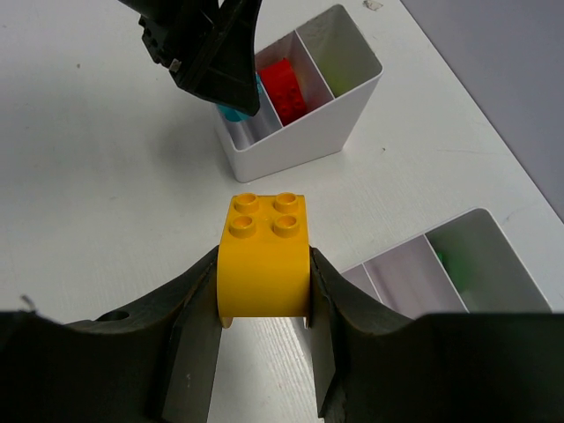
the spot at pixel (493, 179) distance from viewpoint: 44.2 cm.
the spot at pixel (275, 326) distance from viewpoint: 35.1 cm.
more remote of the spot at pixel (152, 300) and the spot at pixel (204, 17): The spot at pixel (204, 17).
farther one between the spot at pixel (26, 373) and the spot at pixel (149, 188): The spot at pixel (149, 188).
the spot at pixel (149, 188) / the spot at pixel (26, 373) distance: 38.1 cm.
